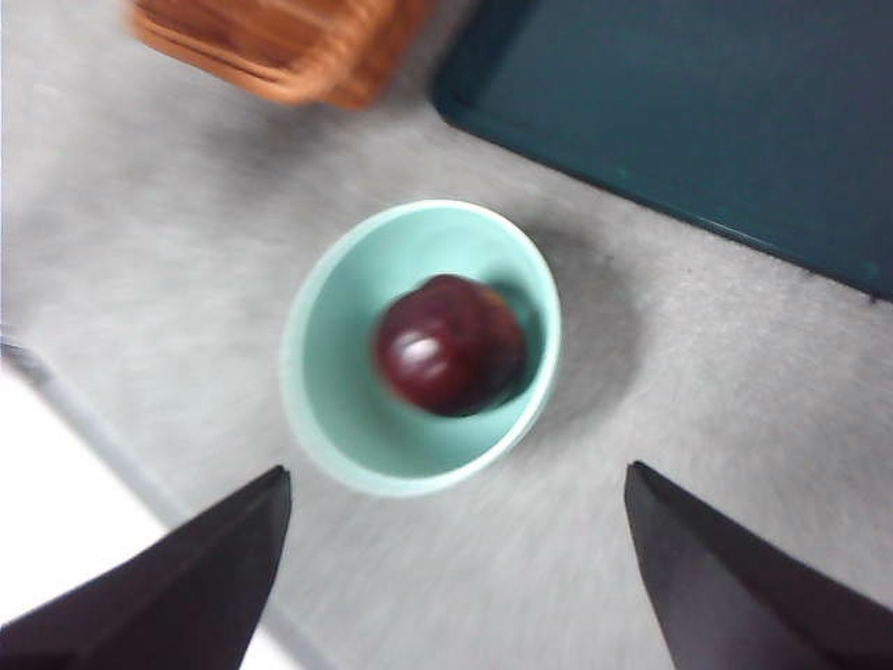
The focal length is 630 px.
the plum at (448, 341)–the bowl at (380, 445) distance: 5.9 centimeters
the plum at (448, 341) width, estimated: 6.0 centimeters
